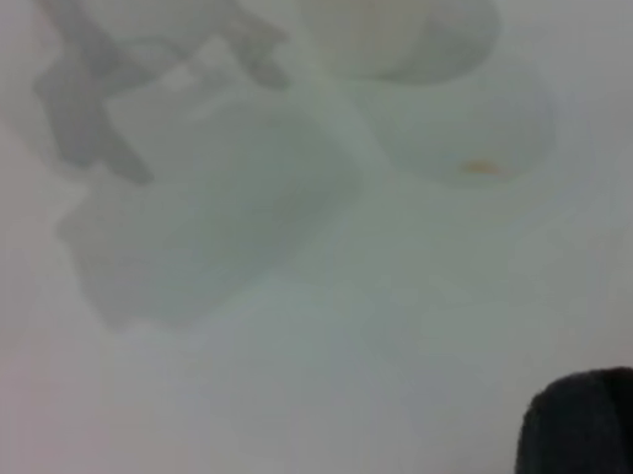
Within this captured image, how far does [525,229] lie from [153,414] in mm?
152

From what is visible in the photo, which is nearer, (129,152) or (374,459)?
(374,459)

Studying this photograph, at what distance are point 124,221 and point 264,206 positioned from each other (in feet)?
0.180

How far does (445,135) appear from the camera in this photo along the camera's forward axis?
0.311 metres

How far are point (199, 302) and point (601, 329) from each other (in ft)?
0.472

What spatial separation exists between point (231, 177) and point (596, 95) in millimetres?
161

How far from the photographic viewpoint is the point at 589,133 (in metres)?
0.307

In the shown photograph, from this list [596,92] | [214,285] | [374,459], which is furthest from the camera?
[596,92]

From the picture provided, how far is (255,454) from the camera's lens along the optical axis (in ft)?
0.800

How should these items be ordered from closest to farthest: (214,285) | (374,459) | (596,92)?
(374,459), (214,285), (596,92)

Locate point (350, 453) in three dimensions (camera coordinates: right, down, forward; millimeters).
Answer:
(11, 70, 242)

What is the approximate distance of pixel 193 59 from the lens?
0.343 metres

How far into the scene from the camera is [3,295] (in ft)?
0.927

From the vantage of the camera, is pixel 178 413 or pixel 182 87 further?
pixel 182 87

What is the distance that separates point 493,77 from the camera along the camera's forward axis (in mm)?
327

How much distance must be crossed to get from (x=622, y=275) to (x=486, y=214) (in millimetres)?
55

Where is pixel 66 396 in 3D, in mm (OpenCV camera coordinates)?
(-84, 54, 260)

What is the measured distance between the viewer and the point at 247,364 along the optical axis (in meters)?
0.261

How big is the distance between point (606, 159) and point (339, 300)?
126mm

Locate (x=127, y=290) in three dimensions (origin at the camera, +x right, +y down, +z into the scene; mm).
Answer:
(-70, 20, 280)

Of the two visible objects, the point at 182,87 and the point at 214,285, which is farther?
the point at 182,87

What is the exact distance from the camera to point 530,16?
0.346 meters

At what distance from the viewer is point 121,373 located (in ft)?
0.861
